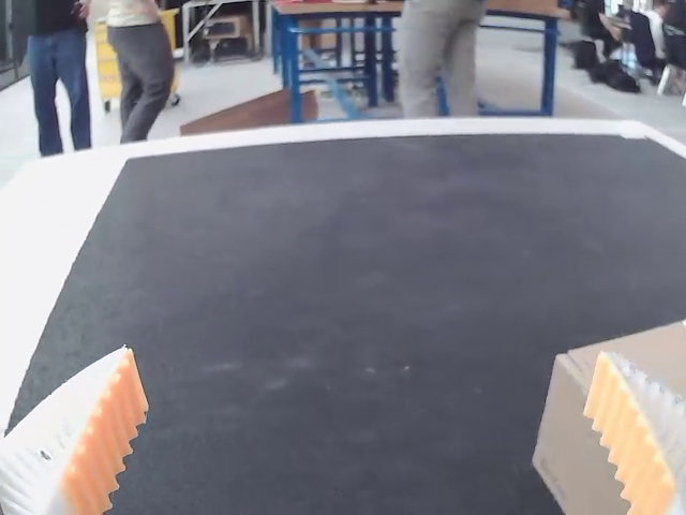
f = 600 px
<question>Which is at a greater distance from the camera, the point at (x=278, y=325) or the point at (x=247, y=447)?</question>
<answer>point at (x=278, y=325)</answer>
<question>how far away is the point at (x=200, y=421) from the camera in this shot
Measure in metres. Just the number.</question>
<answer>0.381</answer>
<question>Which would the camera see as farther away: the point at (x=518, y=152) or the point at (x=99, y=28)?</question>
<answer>point at (x=99, y=28)</answer>
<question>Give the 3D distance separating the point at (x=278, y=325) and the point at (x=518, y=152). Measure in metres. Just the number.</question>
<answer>0.584</answer>
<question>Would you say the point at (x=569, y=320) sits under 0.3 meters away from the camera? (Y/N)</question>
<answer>N.</answer>
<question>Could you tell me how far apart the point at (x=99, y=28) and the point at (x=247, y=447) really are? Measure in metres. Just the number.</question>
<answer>4.281</answer>
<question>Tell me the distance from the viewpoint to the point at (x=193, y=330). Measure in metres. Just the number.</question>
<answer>0.476</answer>
